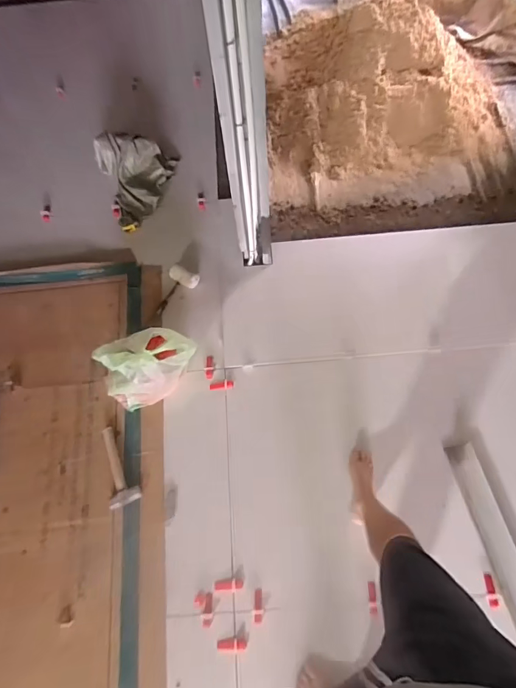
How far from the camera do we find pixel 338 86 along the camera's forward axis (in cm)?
174.7

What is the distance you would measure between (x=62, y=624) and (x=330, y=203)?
5.992ft

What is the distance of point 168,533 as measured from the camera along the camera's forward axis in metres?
1.281

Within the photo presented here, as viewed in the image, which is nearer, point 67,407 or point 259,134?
point 259,134

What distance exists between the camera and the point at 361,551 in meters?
1.298

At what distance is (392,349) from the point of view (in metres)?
1.437

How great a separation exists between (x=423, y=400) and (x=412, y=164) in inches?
42.13

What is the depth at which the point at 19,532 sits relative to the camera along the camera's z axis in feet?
4.252

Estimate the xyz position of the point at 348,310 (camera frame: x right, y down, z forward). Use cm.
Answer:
(33.8, -12.6, 155.6)

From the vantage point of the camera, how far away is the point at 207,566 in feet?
4.072

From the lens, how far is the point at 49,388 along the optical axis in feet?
4.784

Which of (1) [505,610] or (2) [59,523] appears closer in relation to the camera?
(1) [505,610]

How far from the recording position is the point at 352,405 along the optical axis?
1.445 m

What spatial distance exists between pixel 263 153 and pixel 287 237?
559mm

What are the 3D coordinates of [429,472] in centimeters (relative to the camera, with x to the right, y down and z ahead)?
(54.9, 41.2, 133.9)

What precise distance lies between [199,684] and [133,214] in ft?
5.293

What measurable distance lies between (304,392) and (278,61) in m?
1.575

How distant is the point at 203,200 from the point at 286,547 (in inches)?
53.65

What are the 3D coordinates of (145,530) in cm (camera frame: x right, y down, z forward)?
(-34.6, 57.3, 128.8)

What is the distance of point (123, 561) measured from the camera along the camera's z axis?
126.1cm

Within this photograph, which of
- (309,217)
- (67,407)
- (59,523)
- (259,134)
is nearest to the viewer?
(259,134)

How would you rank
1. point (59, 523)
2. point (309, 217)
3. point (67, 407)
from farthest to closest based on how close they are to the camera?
point (309, 217), point (67, 407), point (59, 523)

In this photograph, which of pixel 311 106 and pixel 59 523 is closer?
pixel 59 523
